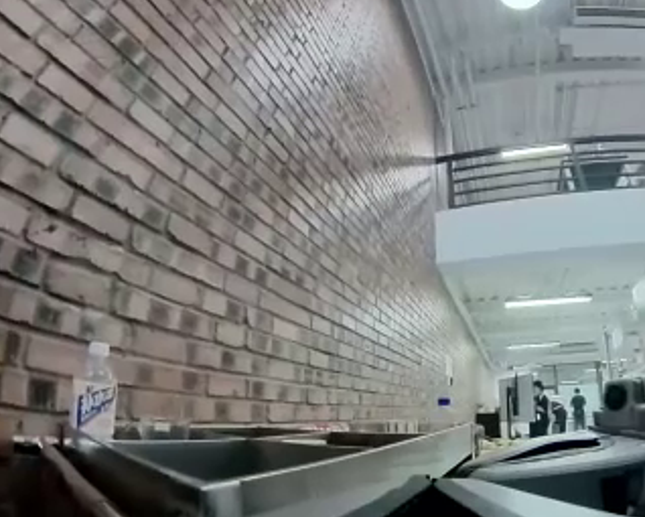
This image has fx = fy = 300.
Point (x=246, y=404) is how far from the camera?
Answer: 0.74 meters
what depth is point (x=593, y=303) at
Answer: 3.11 meters
At what distance from the camera does point (x=347, y=183) appear?
Answer: 1.44 meters
What's the range from the camera to point (x=479, y=274)?
Answer: 2.95 meters
Judging from the image, how far is point (x=593, y=303) from point (x=522, y=390)?
Answer: 1.95 meters
